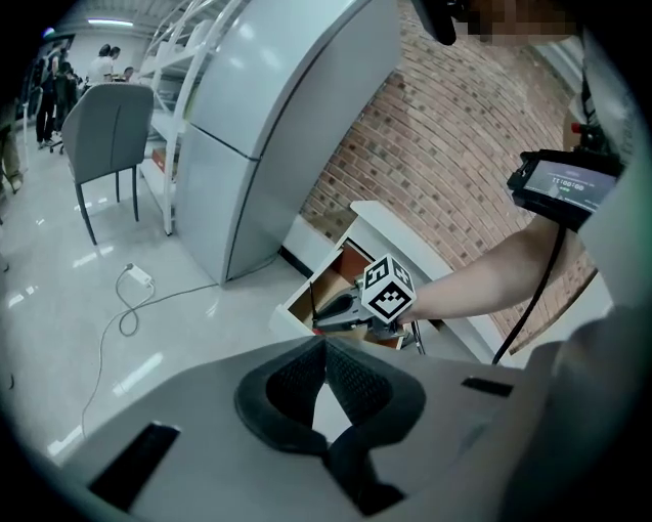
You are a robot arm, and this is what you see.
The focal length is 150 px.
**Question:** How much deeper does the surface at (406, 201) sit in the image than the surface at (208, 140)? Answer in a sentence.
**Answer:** It's 392mm farther away.

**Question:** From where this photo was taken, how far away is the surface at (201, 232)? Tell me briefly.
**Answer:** 548mm or so.

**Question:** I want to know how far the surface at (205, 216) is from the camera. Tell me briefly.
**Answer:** About 497mm from the camera.

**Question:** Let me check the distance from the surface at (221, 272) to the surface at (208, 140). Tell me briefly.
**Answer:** Somewhere around 521mm.

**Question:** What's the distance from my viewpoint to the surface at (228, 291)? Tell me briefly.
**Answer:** Around 649mm.

